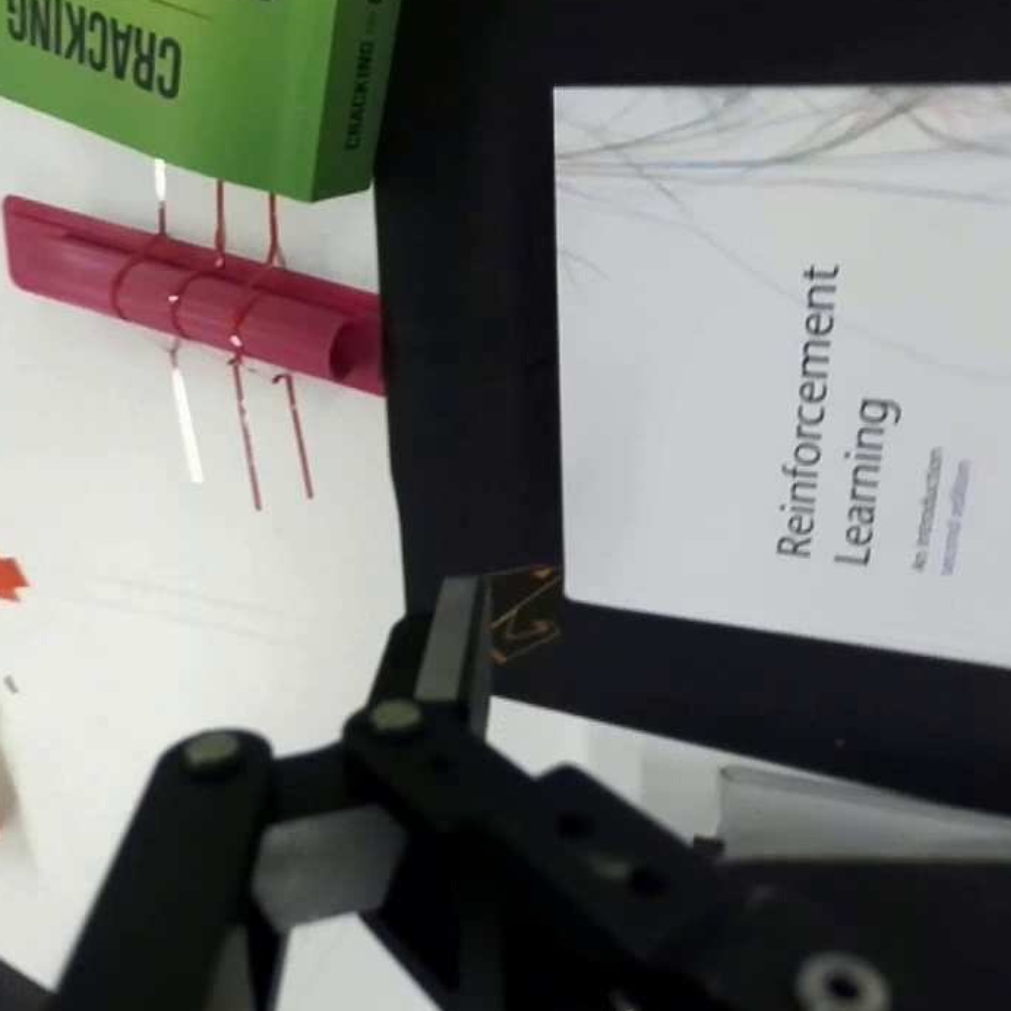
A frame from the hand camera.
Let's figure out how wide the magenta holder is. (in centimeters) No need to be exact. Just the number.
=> 4
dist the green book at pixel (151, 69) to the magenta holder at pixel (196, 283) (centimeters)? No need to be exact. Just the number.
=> 10
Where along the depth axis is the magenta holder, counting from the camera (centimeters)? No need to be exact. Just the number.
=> 41
